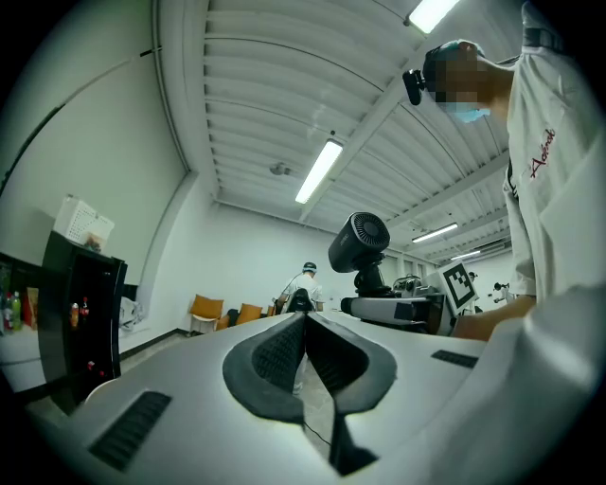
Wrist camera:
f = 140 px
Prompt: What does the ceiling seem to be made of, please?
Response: Corrugated metal

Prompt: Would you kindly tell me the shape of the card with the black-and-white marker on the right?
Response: Square

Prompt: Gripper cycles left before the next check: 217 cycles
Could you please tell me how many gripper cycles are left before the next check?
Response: There are 217 cycles left before the next check.

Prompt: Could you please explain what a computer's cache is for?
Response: A cache keeps frequently used data close at hand so that it can be accessed more quickly.

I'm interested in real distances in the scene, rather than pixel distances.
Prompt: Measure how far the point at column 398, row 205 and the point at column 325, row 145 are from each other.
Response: around 2.12 m

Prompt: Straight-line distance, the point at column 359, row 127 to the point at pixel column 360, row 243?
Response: around 1.84 m

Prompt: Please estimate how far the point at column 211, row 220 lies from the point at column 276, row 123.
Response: around 2.28 m

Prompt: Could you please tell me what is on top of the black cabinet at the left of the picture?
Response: It is a white basket-like container.

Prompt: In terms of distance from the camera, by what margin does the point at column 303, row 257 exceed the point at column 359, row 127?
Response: around 1.88 m

